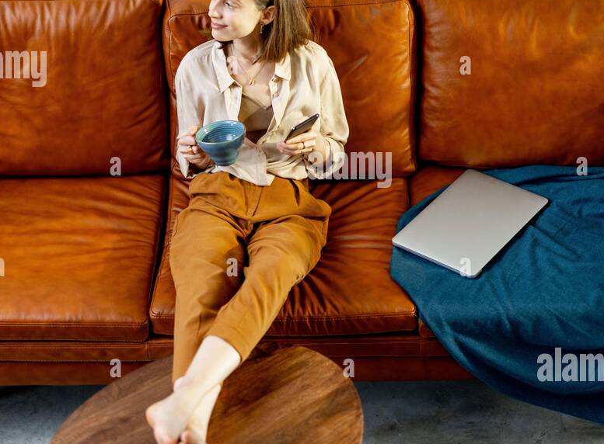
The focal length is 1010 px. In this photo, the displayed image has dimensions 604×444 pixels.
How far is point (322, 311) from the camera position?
252 cm

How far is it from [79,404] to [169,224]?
57 centimetres

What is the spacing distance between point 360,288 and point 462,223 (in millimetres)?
363

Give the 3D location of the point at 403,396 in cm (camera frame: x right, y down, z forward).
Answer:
(28, 49, 284)

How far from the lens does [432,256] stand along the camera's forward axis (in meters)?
2.61

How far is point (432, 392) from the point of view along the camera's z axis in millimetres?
2848

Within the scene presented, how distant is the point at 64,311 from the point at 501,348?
1091mm

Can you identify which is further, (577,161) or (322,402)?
(577,161)

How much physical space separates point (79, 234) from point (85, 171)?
0.95ft

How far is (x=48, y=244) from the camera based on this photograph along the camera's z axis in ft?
9.02

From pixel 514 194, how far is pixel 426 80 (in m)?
0.42

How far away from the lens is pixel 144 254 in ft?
8.98

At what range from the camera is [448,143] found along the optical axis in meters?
2.93

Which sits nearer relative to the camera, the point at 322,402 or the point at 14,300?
the point at 322,402

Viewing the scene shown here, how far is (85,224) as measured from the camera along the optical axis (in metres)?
2.82

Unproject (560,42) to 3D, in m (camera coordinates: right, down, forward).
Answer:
(0.72, -0.50, 2.77)

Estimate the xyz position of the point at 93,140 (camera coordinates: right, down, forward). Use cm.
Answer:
(-60, -24, 295)

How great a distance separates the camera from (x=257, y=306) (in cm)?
234

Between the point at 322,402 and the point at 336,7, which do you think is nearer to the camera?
the point at 322,402

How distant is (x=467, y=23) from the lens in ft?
9.18

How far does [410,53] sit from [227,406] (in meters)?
1.20
